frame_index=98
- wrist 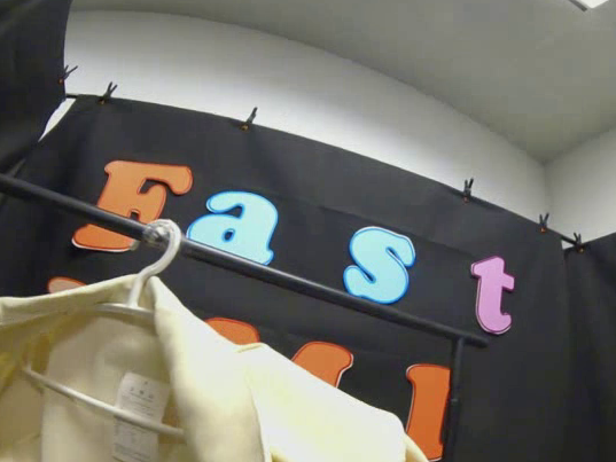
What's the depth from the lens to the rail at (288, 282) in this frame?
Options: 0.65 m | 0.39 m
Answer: 0.39 m
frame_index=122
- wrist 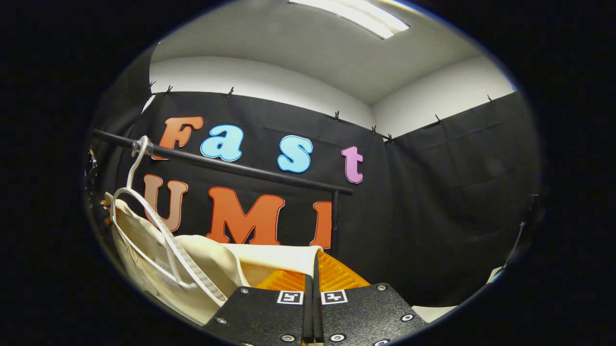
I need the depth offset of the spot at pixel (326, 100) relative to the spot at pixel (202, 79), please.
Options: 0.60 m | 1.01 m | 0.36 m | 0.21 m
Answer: 1.01 m
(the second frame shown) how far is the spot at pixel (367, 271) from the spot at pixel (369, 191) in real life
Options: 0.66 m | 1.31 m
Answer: 0.66 m
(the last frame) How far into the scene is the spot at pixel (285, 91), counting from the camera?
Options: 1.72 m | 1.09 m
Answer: 1.72 m
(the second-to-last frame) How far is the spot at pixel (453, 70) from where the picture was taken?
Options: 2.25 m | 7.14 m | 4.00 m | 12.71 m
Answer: 2.25 m
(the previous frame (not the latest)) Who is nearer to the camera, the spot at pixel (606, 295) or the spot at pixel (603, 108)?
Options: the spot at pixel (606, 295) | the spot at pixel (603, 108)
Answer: the spot at pixel (606, 295)
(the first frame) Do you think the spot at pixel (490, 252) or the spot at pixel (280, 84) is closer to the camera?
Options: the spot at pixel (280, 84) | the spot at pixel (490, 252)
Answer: the spot at pixel (490, 252)
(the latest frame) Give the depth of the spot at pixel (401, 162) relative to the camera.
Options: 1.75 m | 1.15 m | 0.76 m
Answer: 1.15 m
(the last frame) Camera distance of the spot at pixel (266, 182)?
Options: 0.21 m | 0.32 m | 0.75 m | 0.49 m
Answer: 0.75 m
